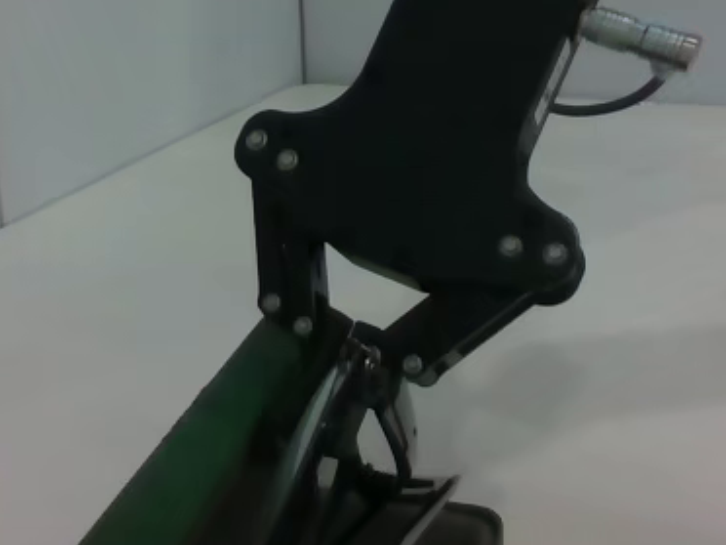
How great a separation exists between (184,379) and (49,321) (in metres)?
0.090

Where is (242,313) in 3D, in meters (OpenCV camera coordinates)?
(-0.054, 0.019, 0.532)

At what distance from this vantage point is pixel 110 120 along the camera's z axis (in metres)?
0.716

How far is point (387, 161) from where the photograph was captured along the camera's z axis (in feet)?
0.947

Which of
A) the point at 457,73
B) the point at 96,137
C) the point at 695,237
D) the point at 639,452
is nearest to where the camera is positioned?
the point at 457,73

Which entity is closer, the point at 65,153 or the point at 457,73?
the point at 457,73

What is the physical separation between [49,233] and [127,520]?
41.8cm

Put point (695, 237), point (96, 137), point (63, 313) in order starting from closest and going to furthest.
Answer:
1. point (63, 313)
2. point (695, 237)
3. point (96, 137)

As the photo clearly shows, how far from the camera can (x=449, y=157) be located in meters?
0.285

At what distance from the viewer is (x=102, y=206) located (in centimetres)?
67.3

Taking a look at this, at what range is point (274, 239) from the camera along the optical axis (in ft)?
1.022

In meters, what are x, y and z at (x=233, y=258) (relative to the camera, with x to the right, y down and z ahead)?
(-0.065, -0.007, 0.594)

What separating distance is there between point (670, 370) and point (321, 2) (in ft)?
1.775

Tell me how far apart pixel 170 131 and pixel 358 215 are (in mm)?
519

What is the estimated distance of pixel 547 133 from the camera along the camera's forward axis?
2.633 ft

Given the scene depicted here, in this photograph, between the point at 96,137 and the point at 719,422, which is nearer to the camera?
the point at 719,422

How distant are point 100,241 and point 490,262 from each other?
1.230ft

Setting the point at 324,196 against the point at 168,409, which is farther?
the point at 168,409

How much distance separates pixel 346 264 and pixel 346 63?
400mm

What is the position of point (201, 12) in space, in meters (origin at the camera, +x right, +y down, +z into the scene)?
(-0.110, -0.178, 0.801)

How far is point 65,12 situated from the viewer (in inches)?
25.85

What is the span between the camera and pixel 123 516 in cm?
23.8

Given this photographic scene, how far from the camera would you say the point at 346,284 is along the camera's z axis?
1.845ft
